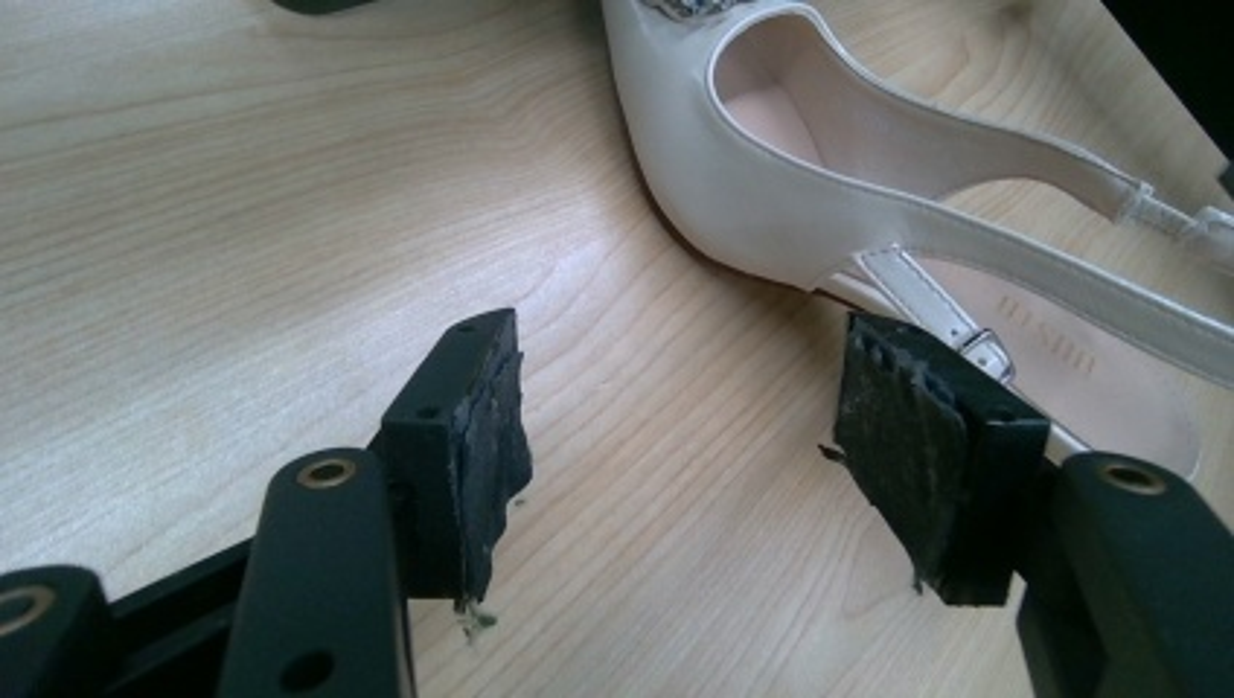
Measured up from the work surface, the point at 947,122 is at 57 mm.
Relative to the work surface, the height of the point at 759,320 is 0 mm.
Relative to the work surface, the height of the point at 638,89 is 20 mm.
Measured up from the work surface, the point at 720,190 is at 29 mm.
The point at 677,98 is 30 mm above the work surface.
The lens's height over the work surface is 152 mm.
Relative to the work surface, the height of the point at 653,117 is 21 mm.
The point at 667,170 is 18 mm above the work surface.
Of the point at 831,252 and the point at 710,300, the point at 710,300 is lower.
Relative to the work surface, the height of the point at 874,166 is 31 mm.
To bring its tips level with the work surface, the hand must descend 61 mm.
